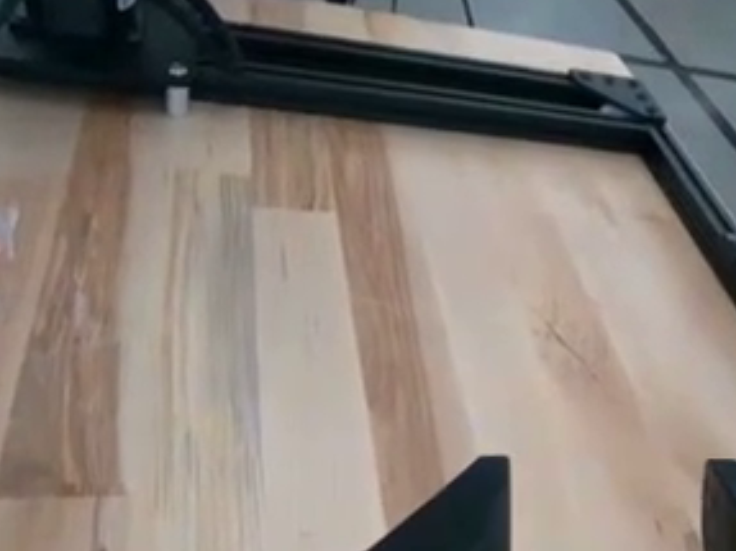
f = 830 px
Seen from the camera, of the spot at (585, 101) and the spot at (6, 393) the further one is the spot at (585, 101).
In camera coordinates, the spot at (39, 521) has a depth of 296 mm.
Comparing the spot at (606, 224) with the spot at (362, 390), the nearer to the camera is the spot at (362, 390).
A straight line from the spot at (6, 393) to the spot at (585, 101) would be 433 mm long.
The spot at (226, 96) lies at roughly 531 mm from the camera.
